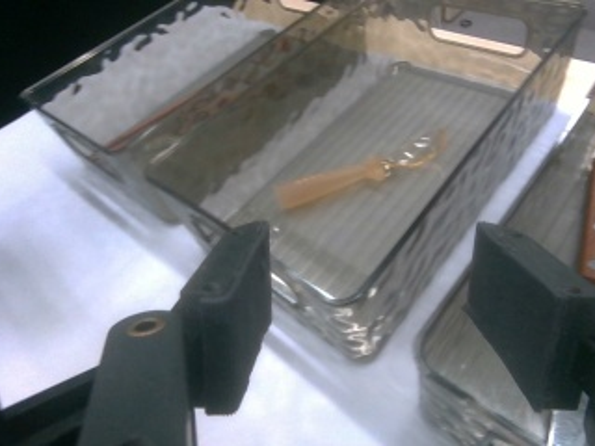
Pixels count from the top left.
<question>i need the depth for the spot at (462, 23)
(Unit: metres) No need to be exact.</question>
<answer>0.31</answer>
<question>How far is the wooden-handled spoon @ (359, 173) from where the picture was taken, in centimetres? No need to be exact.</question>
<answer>29</answer>
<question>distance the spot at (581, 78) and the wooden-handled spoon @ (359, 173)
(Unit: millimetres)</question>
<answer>206</answer>
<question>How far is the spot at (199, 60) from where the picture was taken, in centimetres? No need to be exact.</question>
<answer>44</answer>
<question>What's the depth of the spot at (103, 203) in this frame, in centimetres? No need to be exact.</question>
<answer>35</answer>
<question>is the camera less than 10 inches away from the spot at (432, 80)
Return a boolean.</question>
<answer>false</answer>
